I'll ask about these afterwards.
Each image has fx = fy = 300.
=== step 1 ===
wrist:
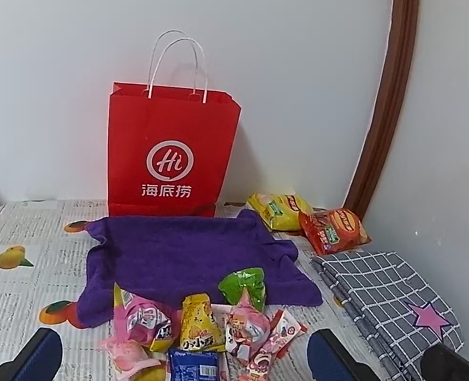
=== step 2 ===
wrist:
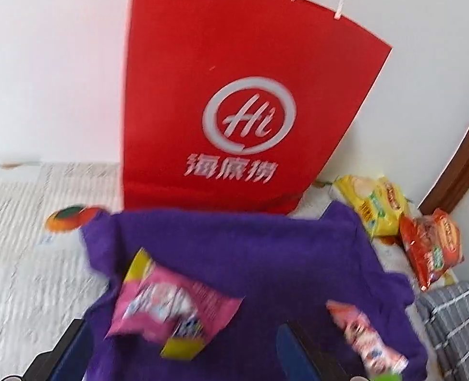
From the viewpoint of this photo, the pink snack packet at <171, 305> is 19.2 cm away.
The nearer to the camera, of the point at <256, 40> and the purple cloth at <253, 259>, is the point at <256, 40>.
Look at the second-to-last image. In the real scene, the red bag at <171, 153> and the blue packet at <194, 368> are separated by 36.5 cm, point to point.
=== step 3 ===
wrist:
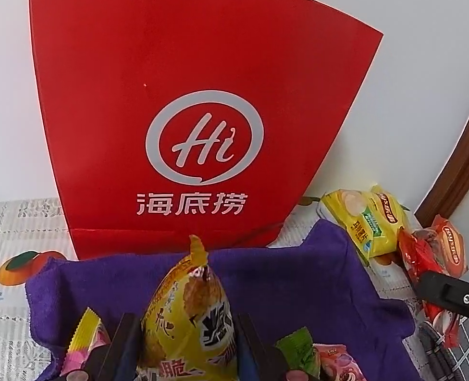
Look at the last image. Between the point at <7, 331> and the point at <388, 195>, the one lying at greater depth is the point at <388, 195>.
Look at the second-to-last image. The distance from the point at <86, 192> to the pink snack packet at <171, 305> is 22.8 cm.
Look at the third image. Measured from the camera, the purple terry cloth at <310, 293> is 30.6 cm away.
